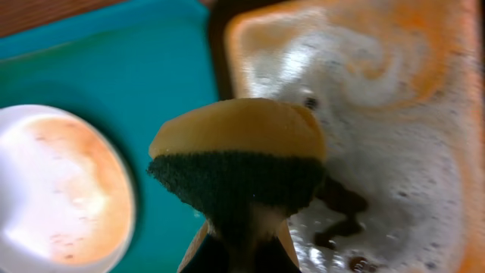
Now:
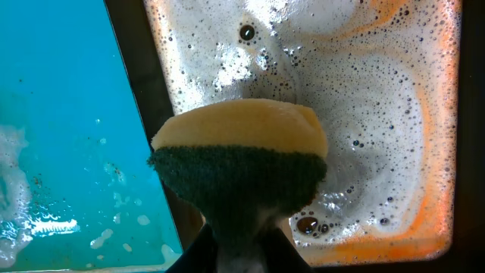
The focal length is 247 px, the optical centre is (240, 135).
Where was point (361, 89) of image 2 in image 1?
[404, 150]
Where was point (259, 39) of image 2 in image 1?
[319, 108]
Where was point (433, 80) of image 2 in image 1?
[468, 145]
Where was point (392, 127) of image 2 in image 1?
[432, 181]
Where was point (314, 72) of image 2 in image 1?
[364, 135]
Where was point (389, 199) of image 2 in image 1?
[433, 245]
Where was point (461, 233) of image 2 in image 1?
out of view
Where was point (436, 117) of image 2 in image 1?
[473, 175]
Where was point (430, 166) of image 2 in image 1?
[470, 217]
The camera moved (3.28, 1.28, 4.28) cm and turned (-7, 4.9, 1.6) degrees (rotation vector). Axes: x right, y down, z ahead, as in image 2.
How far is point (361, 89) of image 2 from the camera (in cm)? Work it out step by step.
In image 1: (404, 150)
Lens distortion: small
Without the rotation = (404, 150) rotated by (7, -4.9, -1.6) degrees = (375, 116)
Shift in y = 116 - 89 = 27 px
Pixels from centre = 116 - 135 = -19 px
Depth = (focal length * move down - pixels from centre * move ahead) / shift = (247 * 1.28 - (-19) * 4.28) / 27 = (316.16 - (-81.32)) / 27 = 397.48 / 27 = 14.7 cm
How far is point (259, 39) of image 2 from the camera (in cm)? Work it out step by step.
In image 1: (319, 108)
Lens distortion: small
Without the rotation = (319, 108) rotated by (7, -4.9, -1.6) degrees = (296, 76)
Shift in x = 296 - 259 = 37 px
Pixels from centre = 296 - 240 = 56 px
Depth = (focal length * move right - pixels from centre * move ahead) / shift = (247 * 3.28 - 56 * 4.28) / 37 = (810.16 - 239.68) / 37 = 570.48 / 37 = 15.4 cm
